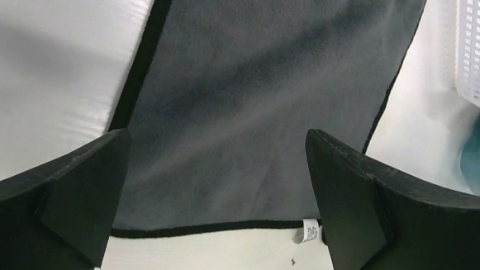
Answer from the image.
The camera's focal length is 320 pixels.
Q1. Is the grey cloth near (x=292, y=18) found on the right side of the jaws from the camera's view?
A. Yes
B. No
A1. A. Yes

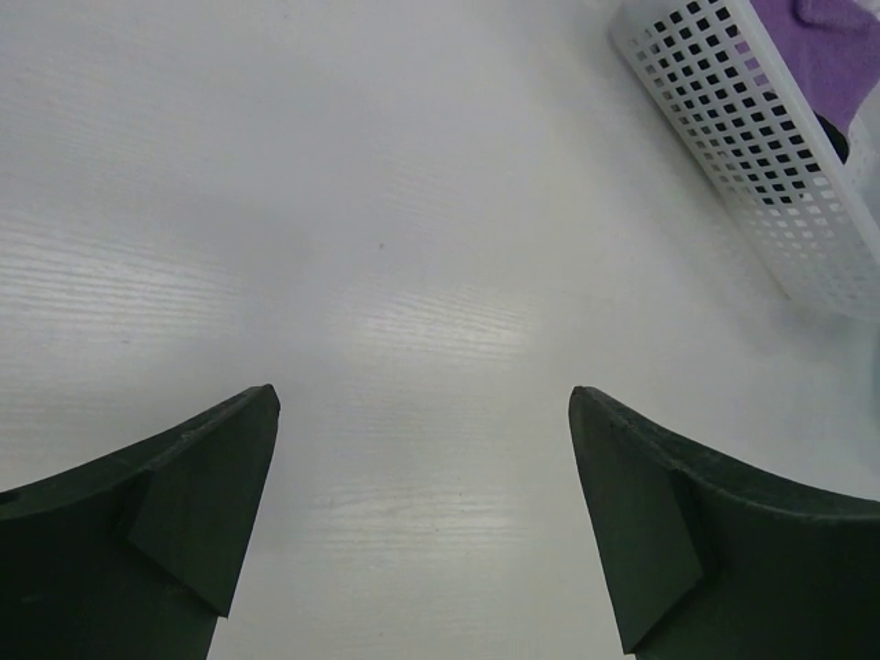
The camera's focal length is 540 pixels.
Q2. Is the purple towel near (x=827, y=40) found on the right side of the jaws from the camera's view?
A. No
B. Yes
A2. B. Yes

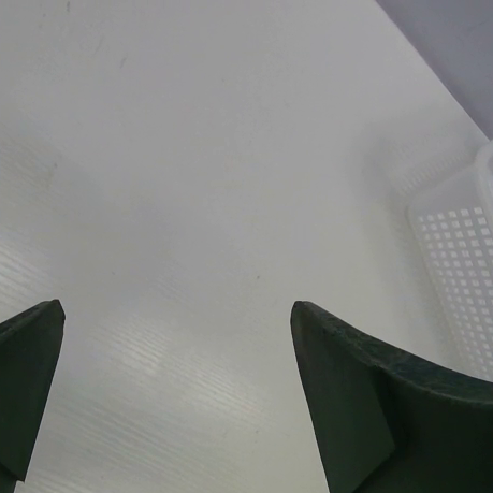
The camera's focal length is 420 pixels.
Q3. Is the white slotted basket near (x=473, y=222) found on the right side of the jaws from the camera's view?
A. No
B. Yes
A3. B. Yes

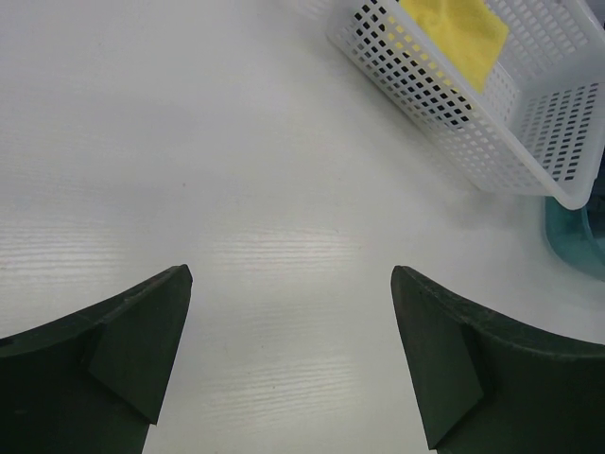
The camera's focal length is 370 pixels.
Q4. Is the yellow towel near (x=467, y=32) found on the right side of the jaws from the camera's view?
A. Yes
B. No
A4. A. Yes

